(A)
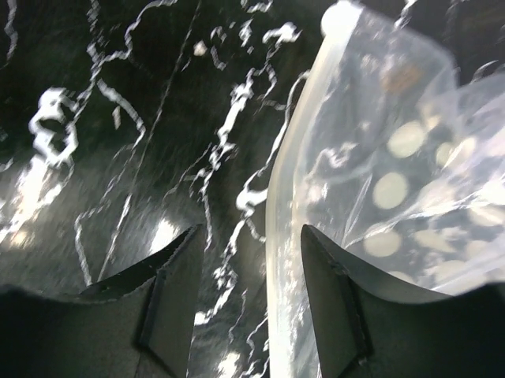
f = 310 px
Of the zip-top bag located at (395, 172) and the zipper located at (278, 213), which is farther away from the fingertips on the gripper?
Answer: zip-top bag
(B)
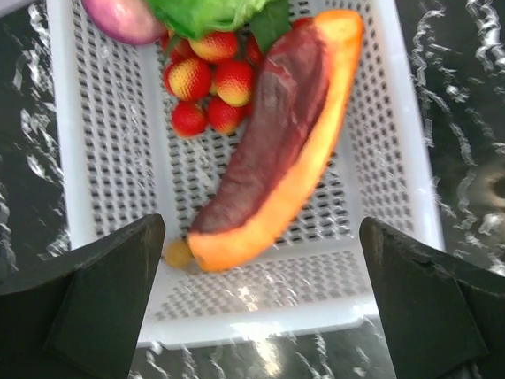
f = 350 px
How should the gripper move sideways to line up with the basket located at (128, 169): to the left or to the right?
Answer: left
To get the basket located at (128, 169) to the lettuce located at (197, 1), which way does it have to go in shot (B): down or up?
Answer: up
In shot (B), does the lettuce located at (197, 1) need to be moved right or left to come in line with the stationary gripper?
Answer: right
